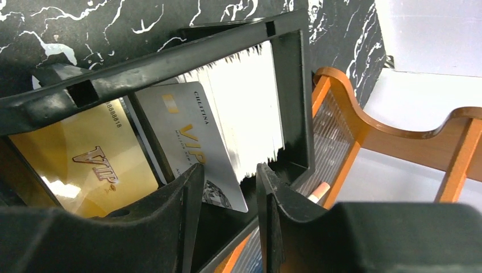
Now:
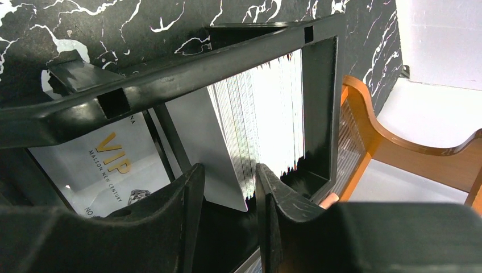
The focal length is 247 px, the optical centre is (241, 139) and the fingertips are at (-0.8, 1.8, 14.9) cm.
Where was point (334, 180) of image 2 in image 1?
[313, 168]
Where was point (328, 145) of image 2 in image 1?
[304, 134]
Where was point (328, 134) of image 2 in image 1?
[303, 124]
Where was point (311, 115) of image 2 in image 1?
[286, 106]
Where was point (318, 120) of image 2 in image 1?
[293, 111]
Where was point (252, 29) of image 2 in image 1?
[225, 26]
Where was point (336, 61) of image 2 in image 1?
[303, 53]
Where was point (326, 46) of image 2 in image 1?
[293, 39]
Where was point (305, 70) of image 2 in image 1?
[277, 62]
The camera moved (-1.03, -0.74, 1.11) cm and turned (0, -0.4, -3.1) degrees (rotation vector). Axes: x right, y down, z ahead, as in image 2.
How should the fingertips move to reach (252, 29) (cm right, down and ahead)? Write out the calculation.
In image 1: (225, 26)
Lens distortion: small
With the camera's turn undone = (225, 26) rotated by (0, 0.4, 3.1) degrees = (233, 25)
Shift in x = 233 - 252 = -19 px
Pixels from centre = 233 - 241 = -8 px
Depth = (focal length · move right - pixels from centre · move ahead) / shift = (247 · (-1.03) - (-8) · 1.11) / (-19) = (-254.41 - (-8.88)) / (-19) = -245.53 / (-19) = 12.9 cm
Right of the camera = (x - centre x) · depth / focal length = (252 - 241) · 12.9 / 247 = 0.6 cm
Down from the camera = (y - centre y) · depth / focal length = (29 - 139) · 12.9 / 247 = -5.7 cm
From the fingertips = (right, down, depth) - fingertips = (0.6, -5.7, 12.9) - (-0.8, 1.8, 14.9) = (1.4, -7.5, -2.0) cm
Would closing now pinch that exact spot? no
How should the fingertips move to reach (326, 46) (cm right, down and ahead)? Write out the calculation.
In image 1: (293, 39)
Lens distortion: small
With the camera's turn undone = (293, 39) rotated by (0, 0.4, 3.1) degrees = (300, 42)
Shift in x = 300 - 326 = -26 px
Pixels from centre = 300 - 241 = 59 px
Depth = (focal length · move right - pixels from centre · move ahead) / shift = (247 · (-1.03) - 59 · 1.11) / (-26) = (-254.41 - 65.49) / (-26) = -319.9 / (-26) = 12.3 cm
Right of the camera = (x - centre x) · depth / focal length = (326 - 241) · 12.3 / 247 = 4.2 cm
Down from the camera = (y - centre y) · depth / focal length = (46 - 139) · 12.3 / 247 = -4.6 cm
From the fingertips = (right, down, depth) - fingertips = (4.2, -4.6, 12.3) - (-0.8, 1.8, 14.9) = (5.0, -6.4, -2.6) cm
Would closing now pinch that exact spot? no
